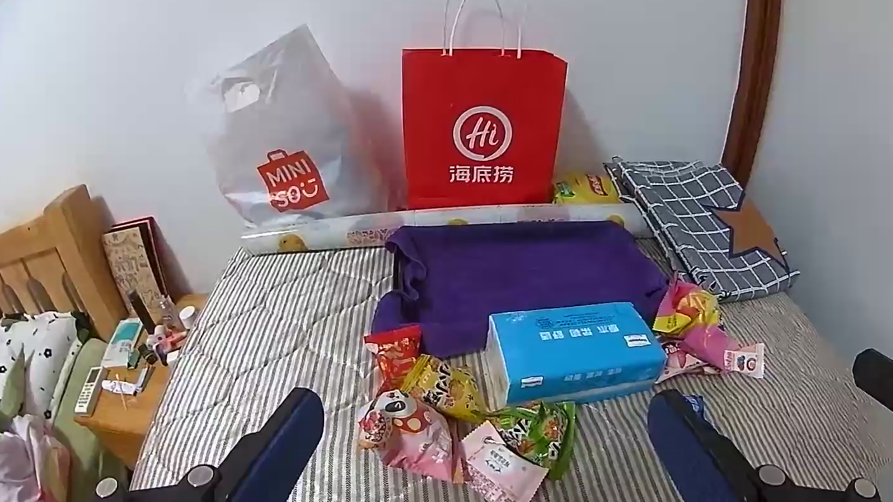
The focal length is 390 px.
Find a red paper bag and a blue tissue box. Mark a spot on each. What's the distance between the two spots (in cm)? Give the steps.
Red paper bag: at (480, 113), depth ≈ 51.9 cm
Blue tissue box: at (596, 351), depth ≈ 33.4 cm
Difference across the image ≈ 31.9 cm
Depth difference = 51.9 - 33.4 = 18.5 cm
Straight-line distance = sqrt(difference across the image^2 + depth difference^2) = sqrt(31.9^2 + 18.5^2) = 36.9 cm
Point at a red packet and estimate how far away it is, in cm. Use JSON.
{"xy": [395, 348], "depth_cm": 35.7}
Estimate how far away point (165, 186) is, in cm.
57.0
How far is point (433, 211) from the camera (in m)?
0.552
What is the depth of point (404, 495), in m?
0.271
